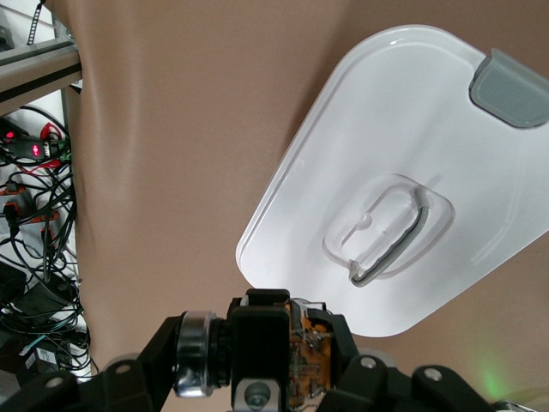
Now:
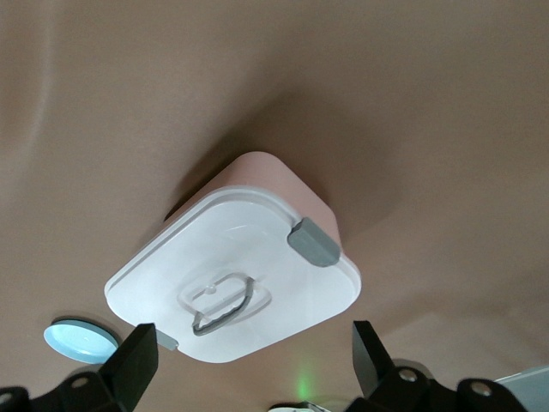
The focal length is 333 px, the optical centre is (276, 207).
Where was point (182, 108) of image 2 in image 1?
[273, 22]
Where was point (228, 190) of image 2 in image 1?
[365, 41]
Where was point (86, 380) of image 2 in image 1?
on the gripper
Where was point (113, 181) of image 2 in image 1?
[219, 148]
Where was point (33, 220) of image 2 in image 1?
[154, 221]
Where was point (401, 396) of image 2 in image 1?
on the gripper
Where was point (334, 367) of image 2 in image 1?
[535, 345]
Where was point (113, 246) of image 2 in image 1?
[234, 231]
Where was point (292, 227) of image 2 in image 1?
[475, 68]
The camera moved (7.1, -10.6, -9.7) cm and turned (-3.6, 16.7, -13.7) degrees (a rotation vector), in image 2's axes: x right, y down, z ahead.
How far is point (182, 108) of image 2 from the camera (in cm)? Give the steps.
In image 1: (273, 22)
Lens distortion: small
Corrected for the turn = (273, 22) rotated by (3.6, -16.7, 13.7) degrees = (223, -19)
Parallax in y = -19 − 108 = -127 px
Pixels from centre = -19 − 207 = -226 px
Depth = (focal length × move down − pixels from centre × move ahead) ÷ parallax = (333 × (-10.6) − (-226) × (-9.7)) ÷ (-127) = (-3529.8 − 2192.2) ÷ (-127) = -5722 ÷ (-127) = 45.1 cm
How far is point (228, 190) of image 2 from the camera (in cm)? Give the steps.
In image 1: (365, 41)
Lens distortion: small
Corrected for the turn = (365, 41) rotated by (3.6, -16.7, 13.7) degrees = (306, 38)
Parallax in y = 38 − 190 = -152 px
Pixels from centre = 38 − 207 = -169 px
Depth = (focal length × move down − pixels from centre × move ahead) ÷ parallax = (333 × (-10.6) − (-169) × (-9.7)) ÷ (-152) = (-3529.8 − 1639.3) ÷ (-152) = -5169.1 ÷ (-152) = 34.0 cm
